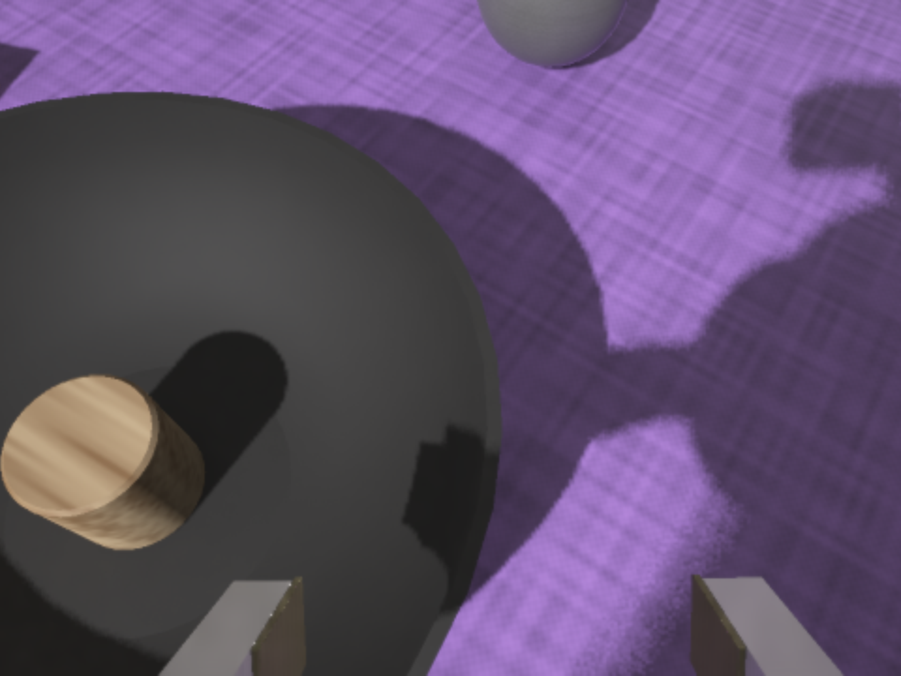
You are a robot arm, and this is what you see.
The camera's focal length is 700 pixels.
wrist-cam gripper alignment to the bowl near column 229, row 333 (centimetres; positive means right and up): [-8.0, 3.8]
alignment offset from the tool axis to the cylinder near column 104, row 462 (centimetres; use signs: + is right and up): [-8.7, 1.6]
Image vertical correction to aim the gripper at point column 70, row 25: up
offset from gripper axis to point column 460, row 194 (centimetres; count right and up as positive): [-1.2, 8.3]
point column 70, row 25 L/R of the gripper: left
